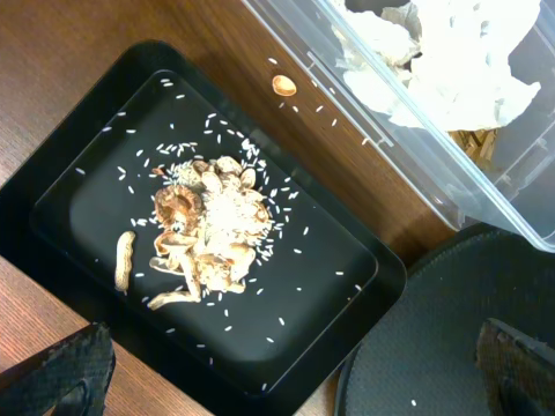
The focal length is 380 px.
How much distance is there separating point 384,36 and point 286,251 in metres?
0.187

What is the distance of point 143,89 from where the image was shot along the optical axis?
300 millimetres

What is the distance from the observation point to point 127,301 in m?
0.315

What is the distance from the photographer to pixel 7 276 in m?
0.311

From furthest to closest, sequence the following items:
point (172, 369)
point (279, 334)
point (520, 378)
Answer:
point (279, 334), point (172, 369), point (520, 378)

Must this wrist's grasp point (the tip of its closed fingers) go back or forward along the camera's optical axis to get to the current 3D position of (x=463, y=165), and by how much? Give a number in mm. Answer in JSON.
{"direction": "forward", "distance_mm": 126}

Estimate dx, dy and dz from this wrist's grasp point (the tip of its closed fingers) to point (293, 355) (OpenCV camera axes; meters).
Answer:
(0.010, 0.097, 0.238)

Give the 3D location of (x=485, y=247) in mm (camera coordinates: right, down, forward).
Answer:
(193, 37, 336)

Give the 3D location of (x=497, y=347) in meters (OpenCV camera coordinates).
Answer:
(0.051, 0.032, 0.084)

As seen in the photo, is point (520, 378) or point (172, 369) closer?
point (520, 378)

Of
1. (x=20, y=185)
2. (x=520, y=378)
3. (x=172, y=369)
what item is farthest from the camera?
(x=172, y=369)

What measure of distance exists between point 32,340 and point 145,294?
100mm

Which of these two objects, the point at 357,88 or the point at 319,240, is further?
the point at 319,240

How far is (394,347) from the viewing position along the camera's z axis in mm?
339

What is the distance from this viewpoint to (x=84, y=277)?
0.309 meters

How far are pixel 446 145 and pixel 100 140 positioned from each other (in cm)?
25.5

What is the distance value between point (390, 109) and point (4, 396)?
0.924 ft

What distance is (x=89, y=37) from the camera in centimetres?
29.7

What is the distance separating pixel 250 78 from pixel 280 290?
0.591ft

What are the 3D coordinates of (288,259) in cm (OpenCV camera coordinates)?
(1.0, 4.4, 32.3)

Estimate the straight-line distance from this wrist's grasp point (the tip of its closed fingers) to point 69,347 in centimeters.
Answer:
5.0

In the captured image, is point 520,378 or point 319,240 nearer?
point 520,378

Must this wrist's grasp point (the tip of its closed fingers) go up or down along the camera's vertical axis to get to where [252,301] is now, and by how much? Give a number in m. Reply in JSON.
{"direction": "down", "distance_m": 0.046}

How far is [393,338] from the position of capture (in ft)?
1.110

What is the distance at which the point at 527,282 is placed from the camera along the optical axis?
343 mm

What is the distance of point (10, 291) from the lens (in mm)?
313

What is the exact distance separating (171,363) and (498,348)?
27.9cm
